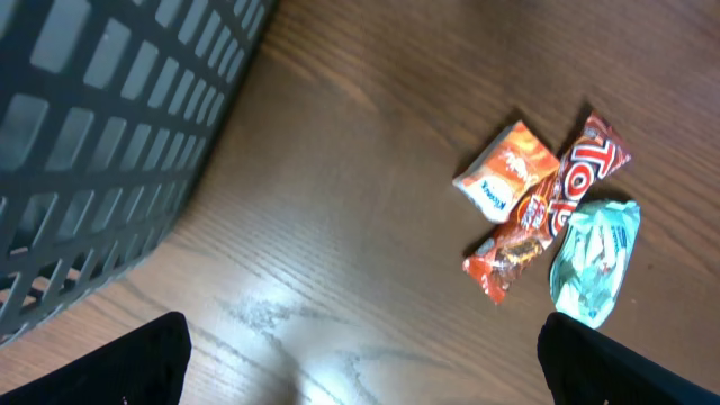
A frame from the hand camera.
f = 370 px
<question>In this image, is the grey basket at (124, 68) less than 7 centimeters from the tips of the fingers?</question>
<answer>No</answer>
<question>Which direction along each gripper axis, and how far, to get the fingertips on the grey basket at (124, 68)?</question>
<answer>Left: 3.9 inches, up: 2.2 inches and forward: 3.5 inches</answer>
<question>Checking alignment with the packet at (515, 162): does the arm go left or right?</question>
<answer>Right</answer>
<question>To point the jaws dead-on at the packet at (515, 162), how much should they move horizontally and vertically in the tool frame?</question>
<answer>Right: 5.0 inches and down: 1.1 inches</answer>
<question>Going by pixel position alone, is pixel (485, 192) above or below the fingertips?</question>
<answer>Above</answer>
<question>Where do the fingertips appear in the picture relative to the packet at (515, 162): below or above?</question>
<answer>Below</answer>
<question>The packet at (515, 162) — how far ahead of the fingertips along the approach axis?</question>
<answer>Approximately 8.3 inches</answer>
